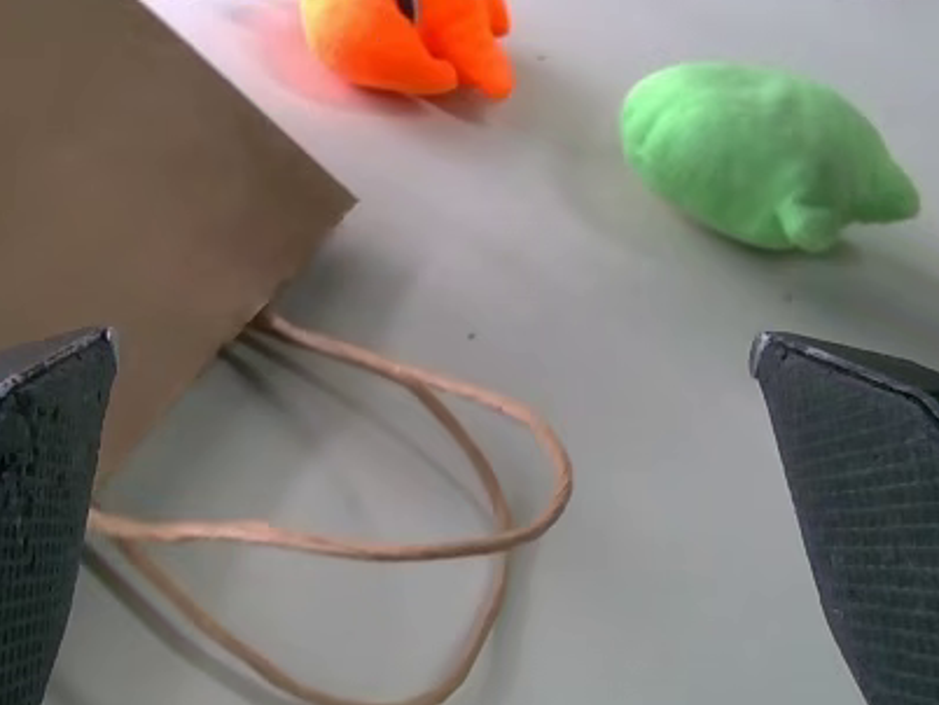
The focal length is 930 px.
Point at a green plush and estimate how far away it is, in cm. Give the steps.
Position in the image: (757, 157)
Edges: (618, 114), (920, 205)
Size in pixels = √((920 − 618)² + (205 − 114)²) = 315 px
True size ≈ 11.1 cm
Depth = focal length × true size ÷ size in pixels = 930 × 11.1 ÷ 315 = 32.8 cm
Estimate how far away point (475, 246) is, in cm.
30.0
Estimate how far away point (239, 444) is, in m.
0.223
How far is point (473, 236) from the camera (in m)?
0.303
